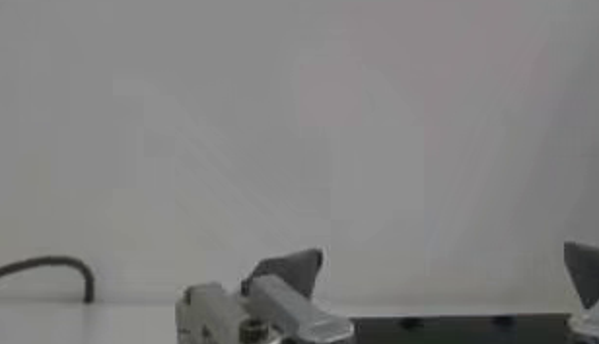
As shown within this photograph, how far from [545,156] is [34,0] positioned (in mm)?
508

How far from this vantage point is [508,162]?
0.645m

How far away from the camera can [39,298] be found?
629 millimetres

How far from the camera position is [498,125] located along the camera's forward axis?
641 mm

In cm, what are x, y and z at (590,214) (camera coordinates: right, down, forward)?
(31.3, 4.8, 65.4)

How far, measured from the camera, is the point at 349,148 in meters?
0.635

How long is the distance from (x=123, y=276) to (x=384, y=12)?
13.68 inches

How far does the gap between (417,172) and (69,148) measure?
1.054 feet

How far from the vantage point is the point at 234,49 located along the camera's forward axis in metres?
0.621

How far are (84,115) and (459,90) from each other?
35.3cm

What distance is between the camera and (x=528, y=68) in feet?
2.089

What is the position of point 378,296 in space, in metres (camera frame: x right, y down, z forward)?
(0.080, 0.124, 0.648)

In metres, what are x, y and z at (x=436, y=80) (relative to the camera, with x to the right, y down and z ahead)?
(0.139, -0.092, 0.633)

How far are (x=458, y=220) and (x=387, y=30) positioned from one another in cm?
20.6

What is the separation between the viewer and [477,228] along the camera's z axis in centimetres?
64.8

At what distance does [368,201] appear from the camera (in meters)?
0.640

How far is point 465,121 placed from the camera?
0.639m

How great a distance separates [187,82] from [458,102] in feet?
0.862
